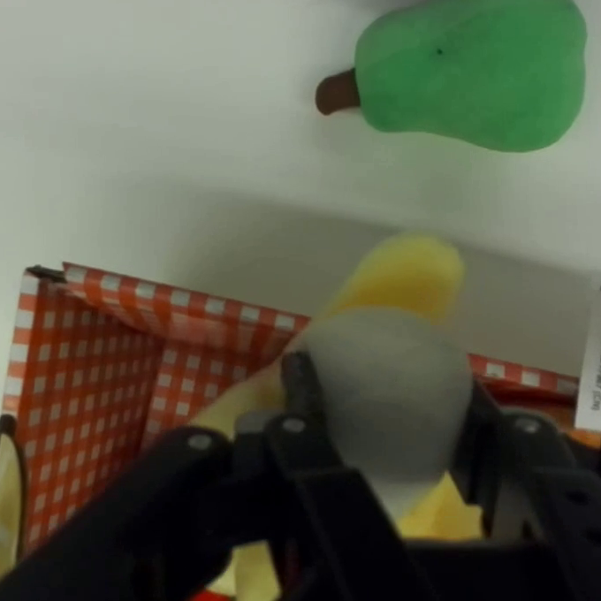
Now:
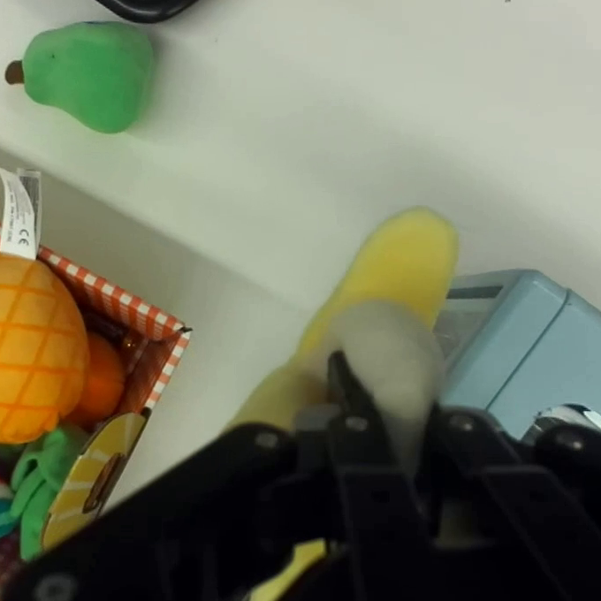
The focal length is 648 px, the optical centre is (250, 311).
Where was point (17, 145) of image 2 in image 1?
[353, 204]
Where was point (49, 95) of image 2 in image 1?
[425, 116]
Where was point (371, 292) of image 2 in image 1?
moved
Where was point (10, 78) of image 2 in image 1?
[325, 103]
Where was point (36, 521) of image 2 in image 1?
out of view
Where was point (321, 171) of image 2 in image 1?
out of view
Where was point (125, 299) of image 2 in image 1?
out of view
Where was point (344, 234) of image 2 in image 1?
out of view
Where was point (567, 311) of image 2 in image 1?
out of view
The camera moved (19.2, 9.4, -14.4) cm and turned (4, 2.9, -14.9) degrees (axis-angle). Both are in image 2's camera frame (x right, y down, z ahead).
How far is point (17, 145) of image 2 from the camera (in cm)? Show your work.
Match in image 1: (353, 204)
Lens distortion: small
With the camera's turn undone = (353, 204) rotated by (-4, -2.9, 14.9) degrees = (337, 275)
Disparity in x = 337 - 17 = 320 px
Pixels from centre = 337 - 250 = 87 px
Depth = (focal length * move right - pixels from centre * move ahead) / disparity = (648 * 19.2 - 87 * (-14.4)) / 320 = (12441.6 - (-1252.8)) / 320 = 13694.4 / 320 = 42.8 cm
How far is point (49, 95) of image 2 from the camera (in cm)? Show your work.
Match in image 1: (425, 116)
Lens distortion: small
With the camera's turn undone = (425, 116) rotated by (-4, -2.9, 14.9) degrees = (425, 212)
Disparity in x = 425 - 49 = 376 px
Pixels from centre = 425 - 250 = 175 px
Depth = (focal length * move right - pixels from centre * move ahead) / disparity = (648 * 19.2 - 175 * (-14.4)) / 376 = (12441.6 - (-2520)) / 376 = 14961.6 / 376 = 39.8 cm
